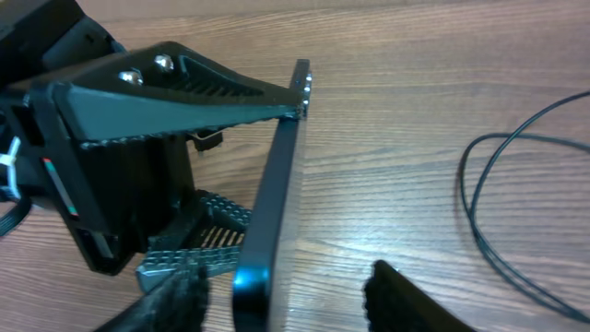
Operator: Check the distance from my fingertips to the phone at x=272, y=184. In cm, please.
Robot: 3.3 cm
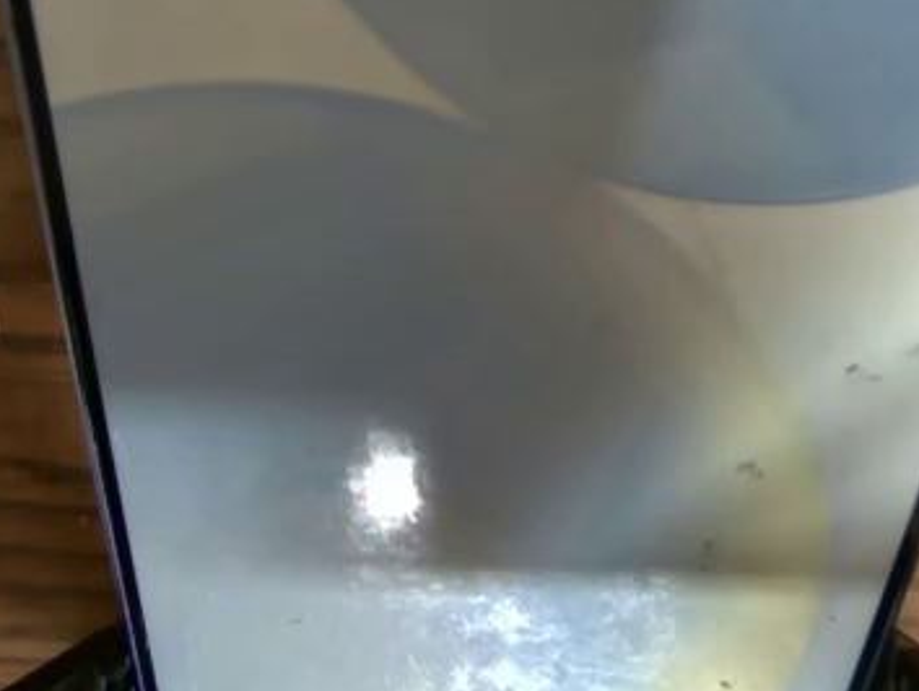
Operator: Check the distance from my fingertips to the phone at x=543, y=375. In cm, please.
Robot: 4.3 cm
